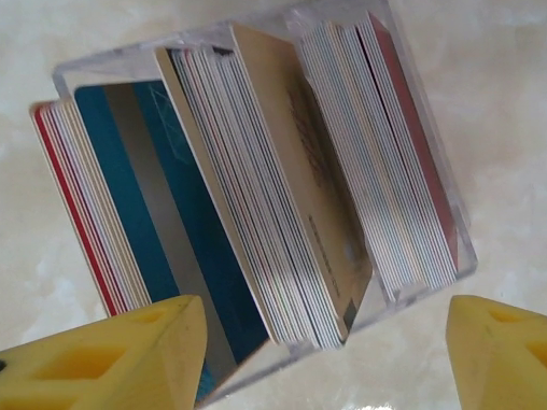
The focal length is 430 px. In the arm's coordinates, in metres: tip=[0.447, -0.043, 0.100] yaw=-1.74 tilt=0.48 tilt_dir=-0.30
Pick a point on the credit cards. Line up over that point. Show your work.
Credit cards: at (304, 185)
Going straight down, the gripper lands at: (321, 293)
Gap right in the picture ≈ -0.005 m
Gap up in the picture ≈ 0.028 m
Picture right, in the arm's axes = (cos(yaw), sin(yaw)) = (cos(-1.74), sin(-1.74)) = (-0.168, -0.986)
Picture up, in the arm's axes = (-sin(yaw), cos(yaw)) = (0.986, -0.168)
Move = gap right × picture right + gap up × picture up = -0.005 × (-0.168, -0.986) + 0.028 × (0.986, -0.168) = (0.028, 0.000) m
Target = tip + move = (0.447, -0.043) + (0.028, 0.000) = (0.475, -0.043) m
Length of the move = √(0.028² + 0.000²) = 0.028 m
Lined up before moving (within 0.02 m)? 0.028 ≥ 0.02, so no
